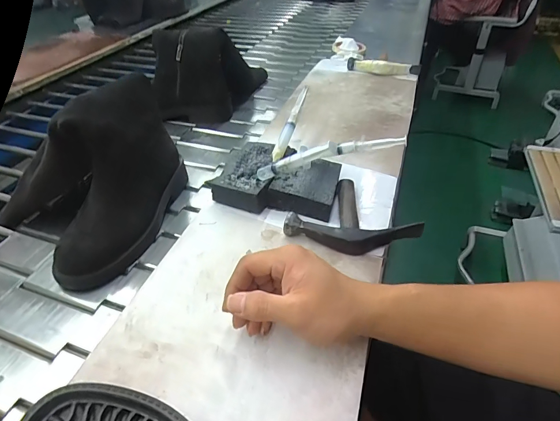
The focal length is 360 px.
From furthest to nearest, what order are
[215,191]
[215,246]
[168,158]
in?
[168,158] → [215,191] → [215,246]

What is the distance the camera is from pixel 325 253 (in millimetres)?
433

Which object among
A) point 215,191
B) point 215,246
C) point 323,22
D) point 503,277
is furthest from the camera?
point 323,22

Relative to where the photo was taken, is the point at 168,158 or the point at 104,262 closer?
the point at 104,262

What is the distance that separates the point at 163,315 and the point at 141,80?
36.4 centimetres

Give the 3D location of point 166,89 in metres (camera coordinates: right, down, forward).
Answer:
(-0.244, -0.259, 0.768)

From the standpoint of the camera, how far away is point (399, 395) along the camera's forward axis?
468mm

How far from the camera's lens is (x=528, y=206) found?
1.471m

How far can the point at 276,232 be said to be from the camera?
1.502 ft

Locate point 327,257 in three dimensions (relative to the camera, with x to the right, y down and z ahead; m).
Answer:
(0.057, 0.056, 0.430)

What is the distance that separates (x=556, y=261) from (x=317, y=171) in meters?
1.042

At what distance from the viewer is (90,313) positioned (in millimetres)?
443

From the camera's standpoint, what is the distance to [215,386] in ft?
1.047

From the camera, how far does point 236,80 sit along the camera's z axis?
86.3 centimetres

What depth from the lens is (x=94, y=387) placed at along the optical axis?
0.299 metres

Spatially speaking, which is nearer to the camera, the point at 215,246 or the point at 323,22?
the point at 215,246

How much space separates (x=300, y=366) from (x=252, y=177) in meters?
0.259

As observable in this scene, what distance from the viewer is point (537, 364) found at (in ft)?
0.986

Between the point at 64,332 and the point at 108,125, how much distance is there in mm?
260

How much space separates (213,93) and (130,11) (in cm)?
85.9

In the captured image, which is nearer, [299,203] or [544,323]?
[544,323]

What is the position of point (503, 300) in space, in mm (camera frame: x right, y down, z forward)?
(200, 80, 320)

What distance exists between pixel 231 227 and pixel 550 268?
1129 millimetres
